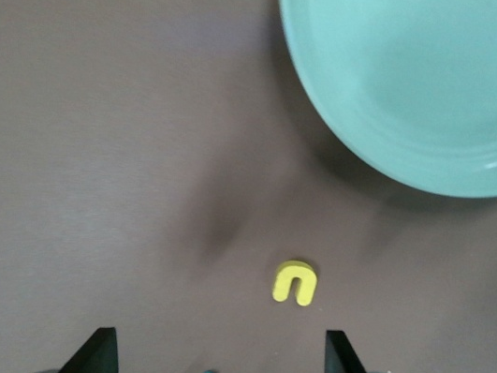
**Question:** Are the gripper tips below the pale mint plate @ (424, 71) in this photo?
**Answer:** Yes

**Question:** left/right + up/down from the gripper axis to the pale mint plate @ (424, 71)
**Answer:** Right 4.0 inches; up 4.9 inches

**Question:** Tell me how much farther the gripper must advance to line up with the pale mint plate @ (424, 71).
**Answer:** 1.3 inches

